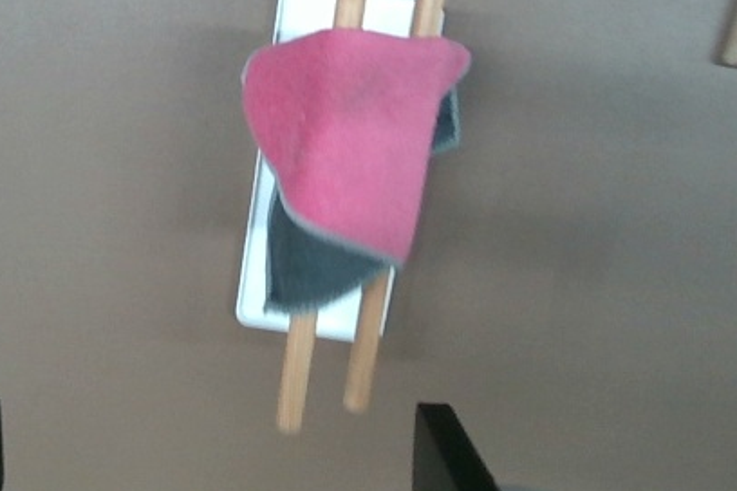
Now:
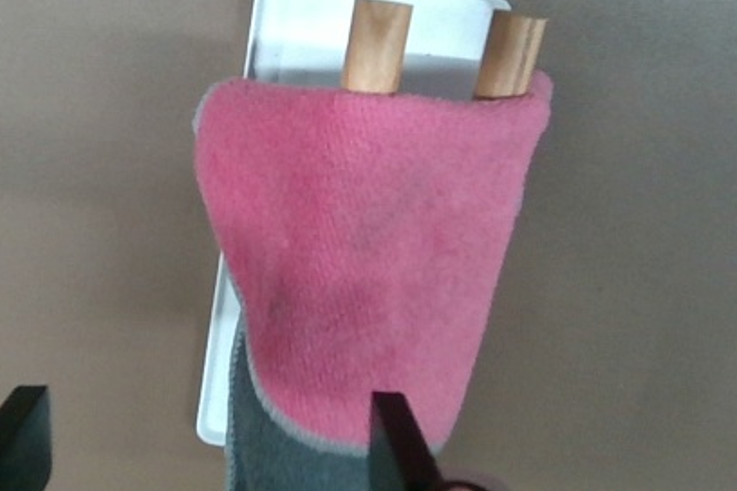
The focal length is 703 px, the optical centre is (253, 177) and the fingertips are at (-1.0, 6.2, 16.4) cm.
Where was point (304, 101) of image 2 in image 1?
[312, 38]
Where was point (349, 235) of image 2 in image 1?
[338, 105]
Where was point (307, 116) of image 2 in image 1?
[314, 44]
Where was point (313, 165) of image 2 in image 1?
[318, 69]
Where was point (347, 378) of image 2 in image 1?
[339, 191]
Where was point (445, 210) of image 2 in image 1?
[391, 96]
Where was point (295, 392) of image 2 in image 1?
[309, 202]
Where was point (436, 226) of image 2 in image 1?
[387, 106]
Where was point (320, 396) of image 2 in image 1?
[324, 203]
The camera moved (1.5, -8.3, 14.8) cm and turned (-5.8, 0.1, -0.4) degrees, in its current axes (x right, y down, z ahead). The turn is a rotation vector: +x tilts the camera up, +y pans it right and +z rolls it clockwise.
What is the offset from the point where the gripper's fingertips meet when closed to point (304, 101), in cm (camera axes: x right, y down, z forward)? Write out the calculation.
In image 1: (312, 38)
Lens distortion: small
Without the rotation = (312, 38) rotated by (5.8, -0.1, 0.4) degrees = (314, -37)
Parallax in y = -37 − 101 = -138 px
Pixels from centre = -37 − 177 = -214 px
Depth = (focal length × move down − pixels from centre × move ahead) / parallax = (703 × (-8.3) − (-214) × 14.8) / (-138) = (-5834.9 − (-3167.2)) / (-138) = -2667.7 / (-138) = 19.3 cm
Right of the camera = (x − centre x) × depth / focal length = (304 − 253) × 19.3 / 703 = 1.4 cm
Down from the camera = (y − centre y) × depth / focal length = (101 − 177) × 19.3 / 703 = -2.1 cm
Offset = (right, down, depth) − fingertips = (1.4, -2.1, 19.3) − (-1.0, 6.2, 16.4) = (2.4, -8.3, 2.9) cm
Between the fingers? no
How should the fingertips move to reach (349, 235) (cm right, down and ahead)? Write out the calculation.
In image 1: (338, 105)
Lens distortion: small
Without the rotation = (338, 105) rotated by (5.8, -0.1, 0.4) degrees = (339, 33)
Parallax in y = 33 − 235 = -202 px
Pixels from centre = 33 − 177 = -144 px
Depth = (focal length × move down − pixels from centre × move ahead) / parallax = (703 × (-8.3) − (-144) × 14.8) / (-202) = (-5834.9 − (-2131.2)) / (-202) = -3703.7 / (-202) = 18.3 cm
Right of the camera = (x − centre x) × depth / focal length = (349 − 253) × 18.3 / 703 = 2.5 cm
Down from the camera = (y − centre y) × depth / focal length = (235 − 177) × 18.3 / 703 = 1.5 cm
Offset = (right, down, depth) − fingertips = (2.5, 1.5, 18.3) − (-1.0, 6.2, 16.4) = (3.5, -4.7, 1.9) cm
Between the fingers? no
